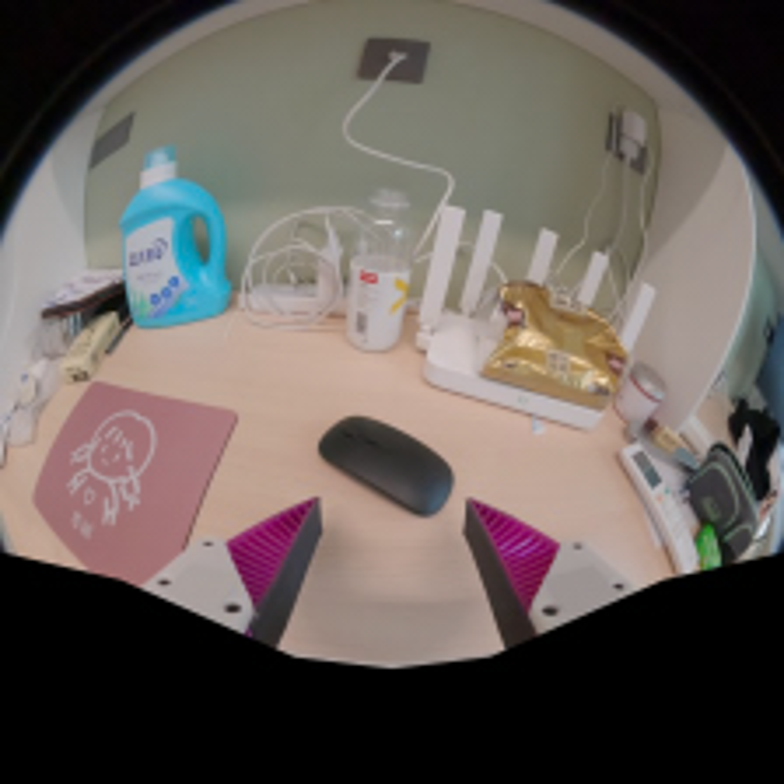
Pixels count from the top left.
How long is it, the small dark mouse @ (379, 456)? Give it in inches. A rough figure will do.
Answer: 4
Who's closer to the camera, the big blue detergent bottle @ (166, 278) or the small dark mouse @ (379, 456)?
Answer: small dark mouse
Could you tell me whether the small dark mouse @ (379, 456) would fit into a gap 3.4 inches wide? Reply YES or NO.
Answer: YES
